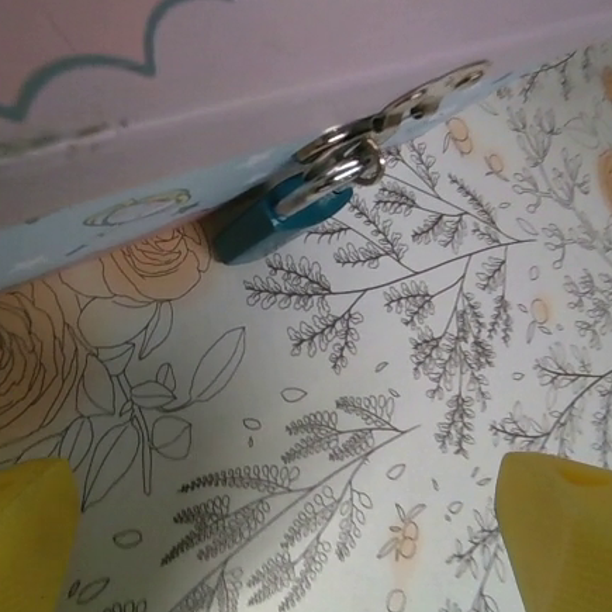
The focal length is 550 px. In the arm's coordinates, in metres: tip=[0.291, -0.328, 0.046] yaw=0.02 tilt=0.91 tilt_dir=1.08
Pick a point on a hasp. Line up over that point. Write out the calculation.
Hasp: at (419, 96)
Where the gripper would land: (215, 475)
Error right in the image ≈ 0.001 m
Error up in the image ≈ 0.054 m
Image right, in the arm's axes = (cos(yaw), sin(yaw)) = (cos(0.02), sin(0.02)) = (1.000, 0.020)
Image up, in the arm's axes = (-sin(yaw), cos(yaw)) = (-0.020, 1.000)
Move = error right · image right + error up · image up = 0.001 · (1.000, 0.020) + 0.054 · (-0.020, 1.000) = (0.000, 0.054) m
Goal = tip + move = (0.291, -0.328) + (0.000, 0.054) = (0.291, -0.274) m
Distance to move = √(0.000² + 0.054²) = 0.054 m
Lined up already (within 0.02 m)? 0.054 ≥ 0.02, so no
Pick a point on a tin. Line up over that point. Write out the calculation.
Tin: at (103, 110)
Where the gripper would land: (215, 475)
Error right in the image ≈ -0.045 m
Error up in the image ≈ 0.030 m
Image right, in the arm's axes = (cos(yaw), sin(yaw)) = (cos(0.02), sin(0.02)) = (1.000, 0.020)
Image up, in the arm's axes = (-sin(yaw), cos(yaw)) = (-0.020, 1.000)
Move = error right · image right + error up · image up = -0.045 · (1.000, 0.020) + 0.030 · (-0.020, 1.000) = (-0.046, 0.029) m
Goal = tip + move = (0.291, -0.328) + (-0.046, 0.029) = (0.245, -0.299) m
Distance to move = √((-0.046)² + 0.029²) = 0.054 m
Lined up already (within 0.02 m)? 0.054 ≥ 0.02, so no
